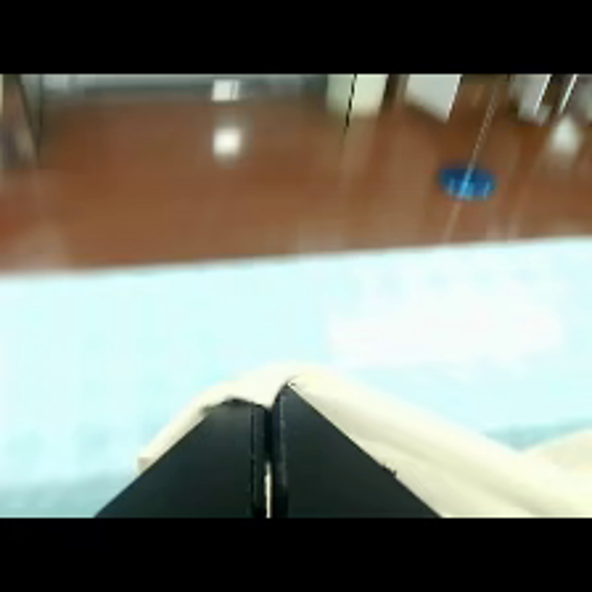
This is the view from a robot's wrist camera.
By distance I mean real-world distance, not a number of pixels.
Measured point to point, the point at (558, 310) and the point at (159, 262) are 62.3 cm apart.
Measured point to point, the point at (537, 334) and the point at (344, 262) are 30.8 cm apart.
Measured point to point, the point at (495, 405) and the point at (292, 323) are 29.6 cm apart.
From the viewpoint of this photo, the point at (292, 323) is 91.3 cm away.
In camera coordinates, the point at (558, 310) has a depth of 97.5 cm.
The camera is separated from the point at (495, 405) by 83.3 cm.
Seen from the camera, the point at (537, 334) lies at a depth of 93.4 cm.
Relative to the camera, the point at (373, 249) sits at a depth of 106.2 cm.
